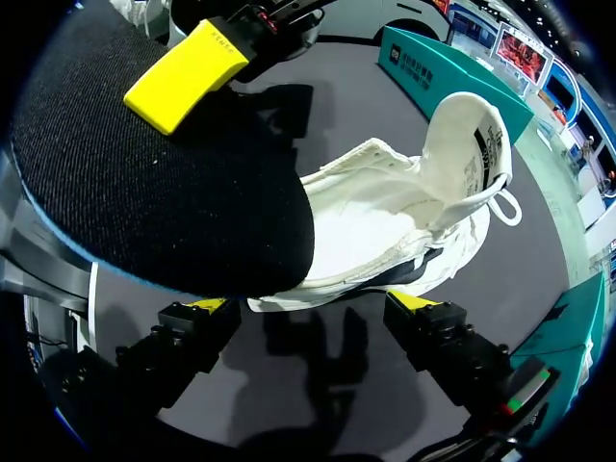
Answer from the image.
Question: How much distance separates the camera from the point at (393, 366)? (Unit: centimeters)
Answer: 15.1

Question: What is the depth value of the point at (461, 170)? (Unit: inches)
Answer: 3.9

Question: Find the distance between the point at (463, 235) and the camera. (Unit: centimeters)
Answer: 14.9

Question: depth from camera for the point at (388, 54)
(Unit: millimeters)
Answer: 387

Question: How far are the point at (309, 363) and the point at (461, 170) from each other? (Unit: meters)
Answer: 0.198

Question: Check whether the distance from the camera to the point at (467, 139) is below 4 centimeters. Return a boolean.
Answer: false

